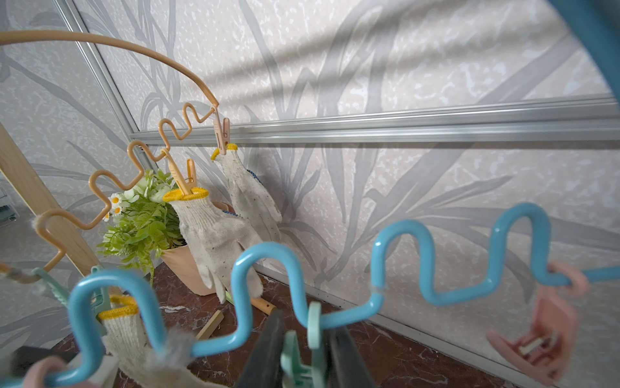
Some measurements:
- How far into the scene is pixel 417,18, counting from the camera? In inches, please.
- ~9.3 in
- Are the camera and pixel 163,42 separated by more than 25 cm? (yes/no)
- yes
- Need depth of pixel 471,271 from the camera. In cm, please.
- ~33.7 cm
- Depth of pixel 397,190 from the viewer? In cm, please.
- ~34.1 cm
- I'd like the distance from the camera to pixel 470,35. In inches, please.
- ~8.7 in
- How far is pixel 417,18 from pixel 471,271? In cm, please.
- ~33.6 cm
